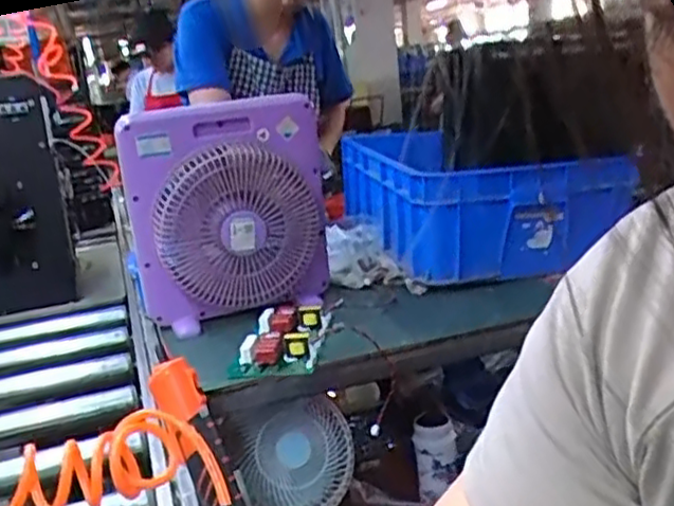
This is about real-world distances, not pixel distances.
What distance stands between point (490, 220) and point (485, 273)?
9.1 centimetres

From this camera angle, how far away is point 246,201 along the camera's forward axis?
3.544ft

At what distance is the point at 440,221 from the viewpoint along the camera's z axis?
1.157 m

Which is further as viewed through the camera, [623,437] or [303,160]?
[303,160]

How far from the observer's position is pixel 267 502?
1.024 metres

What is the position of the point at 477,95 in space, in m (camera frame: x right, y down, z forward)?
(0.230, -0.257, 1.166)

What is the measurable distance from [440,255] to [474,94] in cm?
27.0

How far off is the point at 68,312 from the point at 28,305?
0.084 m

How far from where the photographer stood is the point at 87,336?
4.103 ft

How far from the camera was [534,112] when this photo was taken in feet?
3.818

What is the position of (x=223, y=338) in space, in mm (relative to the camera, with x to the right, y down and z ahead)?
(-175, 132, 1100)

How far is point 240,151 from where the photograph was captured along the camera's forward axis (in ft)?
3.583

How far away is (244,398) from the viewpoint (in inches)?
36.37

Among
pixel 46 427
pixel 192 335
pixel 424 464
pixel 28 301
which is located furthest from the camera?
pixel 28 301

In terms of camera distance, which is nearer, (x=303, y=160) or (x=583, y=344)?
(x=583, y=344)

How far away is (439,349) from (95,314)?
663mm

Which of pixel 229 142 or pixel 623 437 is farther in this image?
pixel 229 142

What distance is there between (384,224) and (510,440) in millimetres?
1070

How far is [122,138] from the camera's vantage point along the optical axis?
107.0 centimetres

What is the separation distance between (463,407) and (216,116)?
34.72 inches

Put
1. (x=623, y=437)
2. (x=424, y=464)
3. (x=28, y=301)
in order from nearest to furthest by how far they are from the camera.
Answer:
(x=623, y=437) < (x=424, y=464) < (x=28, y=301)

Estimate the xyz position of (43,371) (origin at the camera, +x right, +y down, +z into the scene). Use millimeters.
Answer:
(-456, 184, 1109)

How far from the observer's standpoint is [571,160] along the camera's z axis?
1.180 m
